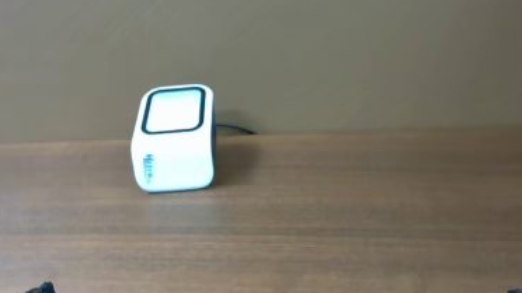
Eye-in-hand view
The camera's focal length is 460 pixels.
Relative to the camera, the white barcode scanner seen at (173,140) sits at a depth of 0.503m.
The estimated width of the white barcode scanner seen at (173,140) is 0.092m.
